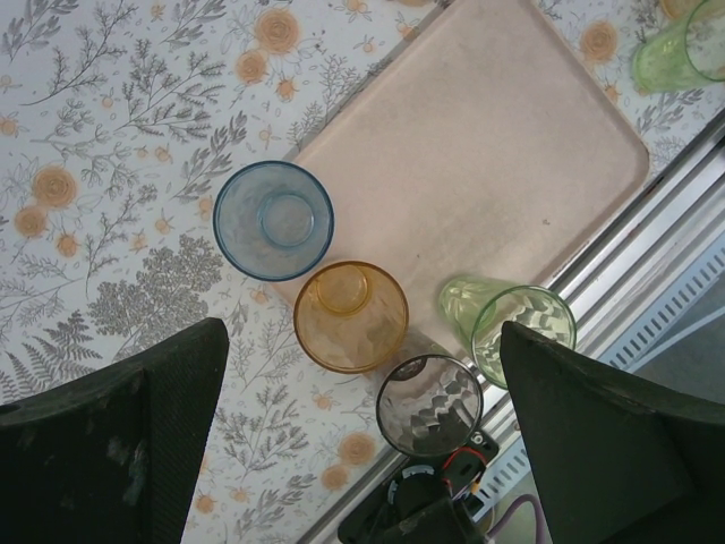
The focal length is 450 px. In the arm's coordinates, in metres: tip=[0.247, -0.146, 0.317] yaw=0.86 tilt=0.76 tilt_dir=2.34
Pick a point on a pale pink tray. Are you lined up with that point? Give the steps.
Pale pink tray: at (484, 158)
Where the gripper would land if it went straight down: (339, 258)
Gap right in the picture ≈ 0.148 m
Gap up in the picture ≈ 0.102 m
Picture right, in the arm's axes = (cos(yaw), sin(yaw)) = (cos(0.86), sin(0.86)) = (0.652, 0.758)
Picture up, in the arm's axes = (-sin(yaw), cos(yaw)) = (-0.758, 0.652)
Move = gap right × picture right + gap up × picture up = 0.148 × (0.652, 0.758) + 0.102 × (-0.758, 0.652) = (0.019, 0.179) m
Target = tip + move = (0.247, -0.146) + (0.019, 0.179) = (0.266, 0.033) m
Distance to move = √(0.019² + 0.179²) = 0.180 m
Lined up (within 0.02 m)? 0.180 ≥ 0.02, so no
